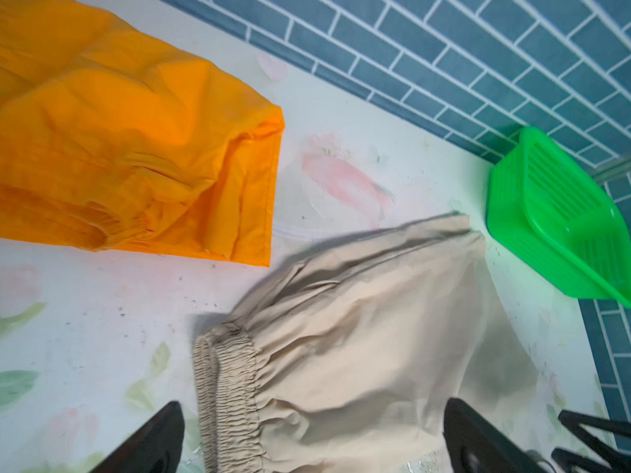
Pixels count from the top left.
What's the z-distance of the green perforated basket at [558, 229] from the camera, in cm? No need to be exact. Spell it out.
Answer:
Seventy-two centimetres
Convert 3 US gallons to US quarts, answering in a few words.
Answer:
12 US quarts
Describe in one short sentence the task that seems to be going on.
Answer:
The gripper seems to be handling or folding clothes on a table.
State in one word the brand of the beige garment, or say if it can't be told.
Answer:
Unknown
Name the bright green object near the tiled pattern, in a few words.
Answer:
A plastic basket
